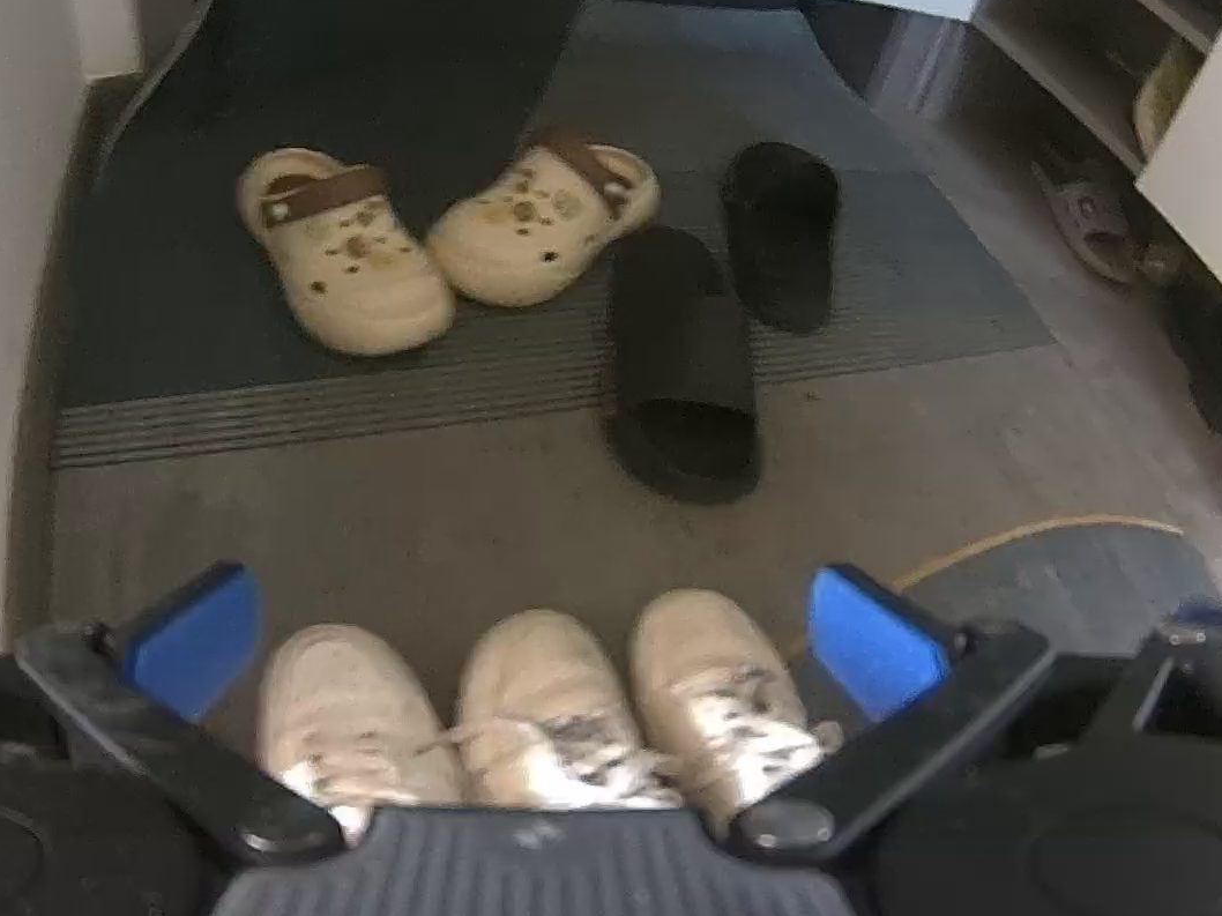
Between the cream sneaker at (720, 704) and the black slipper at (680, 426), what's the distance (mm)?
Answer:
They're about 243 mm apart.
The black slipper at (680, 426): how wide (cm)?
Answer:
Looks like 10.9 cm.
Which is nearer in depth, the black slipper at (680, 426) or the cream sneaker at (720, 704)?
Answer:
The cream sneaker is closer.
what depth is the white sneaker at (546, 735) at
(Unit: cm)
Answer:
The camera is 45.1 cm from the white sneaker at (546, 735).
